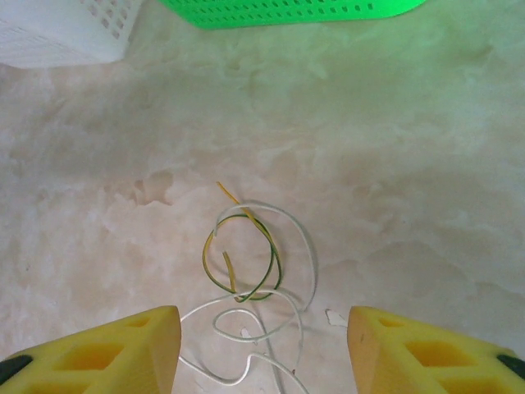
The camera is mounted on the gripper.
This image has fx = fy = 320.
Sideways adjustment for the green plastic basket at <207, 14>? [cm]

Left 4 centimetres

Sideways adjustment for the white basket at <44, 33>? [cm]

Left 16 centimetres

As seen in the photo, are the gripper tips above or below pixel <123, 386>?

Above

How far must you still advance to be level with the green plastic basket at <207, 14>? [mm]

About 193 millimetres

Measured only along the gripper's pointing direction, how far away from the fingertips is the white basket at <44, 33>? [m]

About 0.20 metres

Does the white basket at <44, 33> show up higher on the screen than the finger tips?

Yes

